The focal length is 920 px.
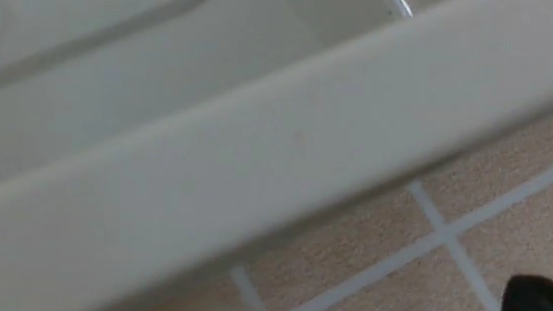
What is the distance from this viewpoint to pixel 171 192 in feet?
0.244

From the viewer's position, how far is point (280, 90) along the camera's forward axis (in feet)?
0.262

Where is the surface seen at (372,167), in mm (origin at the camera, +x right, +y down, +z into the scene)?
(8, 1, 79)

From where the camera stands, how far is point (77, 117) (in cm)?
17.0

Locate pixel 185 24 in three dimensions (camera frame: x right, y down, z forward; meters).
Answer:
(-0.018, -0.026, 0.181)

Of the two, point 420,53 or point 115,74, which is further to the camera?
point 115,74

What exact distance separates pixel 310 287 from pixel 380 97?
0.090 m

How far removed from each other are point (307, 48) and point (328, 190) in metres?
0.109

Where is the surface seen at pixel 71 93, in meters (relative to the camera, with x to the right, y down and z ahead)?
(-0.038, -0.012, 0.172)

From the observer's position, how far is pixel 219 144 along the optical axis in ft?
0.251

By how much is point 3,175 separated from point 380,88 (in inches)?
4.00

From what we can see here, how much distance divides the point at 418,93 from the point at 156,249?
27mm

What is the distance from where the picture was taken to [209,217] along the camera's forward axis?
0.074 meters

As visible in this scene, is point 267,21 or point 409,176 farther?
point 267,21

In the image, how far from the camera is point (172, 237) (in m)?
0.073

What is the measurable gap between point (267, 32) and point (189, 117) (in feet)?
0.356

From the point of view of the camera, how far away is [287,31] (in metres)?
0.184

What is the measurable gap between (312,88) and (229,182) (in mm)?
12

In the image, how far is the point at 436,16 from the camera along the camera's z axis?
86mm

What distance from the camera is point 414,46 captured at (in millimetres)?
84

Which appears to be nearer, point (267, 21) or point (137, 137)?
point (137, 137)
